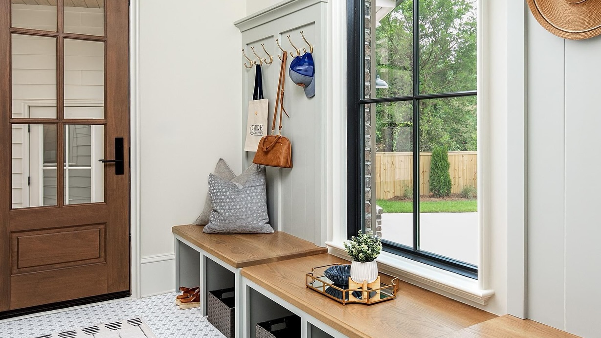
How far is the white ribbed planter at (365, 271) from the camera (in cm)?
200.2
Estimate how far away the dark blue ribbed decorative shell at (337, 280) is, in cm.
214.1
